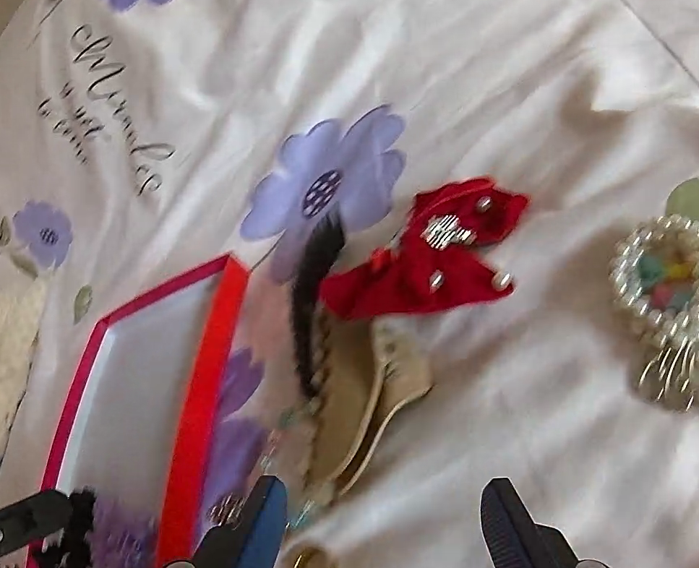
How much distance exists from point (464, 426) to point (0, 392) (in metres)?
0.707

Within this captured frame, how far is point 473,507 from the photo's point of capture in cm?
14.8

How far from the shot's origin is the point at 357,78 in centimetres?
39.0

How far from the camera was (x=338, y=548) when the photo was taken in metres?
0.169

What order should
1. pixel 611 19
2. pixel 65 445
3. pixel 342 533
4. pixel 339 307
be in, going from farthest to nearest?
pixel 65 445
pixel 611 19
pixel 339 307
pixel 342 533

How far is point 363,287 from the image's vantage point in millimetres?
213

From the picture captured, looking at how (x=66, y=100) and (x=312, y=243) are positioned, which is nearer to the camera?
(x=312, y=243)

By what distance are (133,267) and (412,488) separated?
42.7 centimetres

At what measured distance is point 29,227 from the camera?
0.623 meters

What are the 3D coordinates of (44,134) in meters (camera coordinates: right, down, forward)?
(-0.429, -0.236, 0.501)

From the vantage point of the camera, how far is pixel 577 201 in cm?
21.0

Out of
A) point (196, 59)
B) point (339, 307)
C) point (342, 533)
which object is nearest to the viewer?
point (342, 533)

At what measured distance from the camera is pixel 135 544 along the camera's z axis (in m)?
0.218

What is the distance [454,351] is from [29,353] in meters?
0.693

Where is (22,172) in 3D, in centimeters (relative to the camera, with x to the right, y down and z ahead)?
(-50.7, -20.2, 54.6)

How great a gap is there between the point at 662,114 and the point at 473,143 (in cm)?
12.8

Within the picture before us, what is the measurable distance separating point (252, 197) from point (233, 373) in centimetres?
17.7

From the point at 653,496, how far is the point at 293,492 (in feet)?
0.543

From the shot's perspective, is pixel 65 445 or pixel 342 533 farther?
pixel 65 445

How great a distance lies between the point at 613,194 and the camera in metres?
0.197

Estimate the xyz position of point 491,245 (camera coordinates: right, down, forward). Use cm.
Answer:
(7.5, -2.2, 22.8)

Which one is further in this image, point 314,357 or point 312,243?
point 312,243

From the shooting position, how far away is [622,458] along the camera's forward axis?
12.8 cm
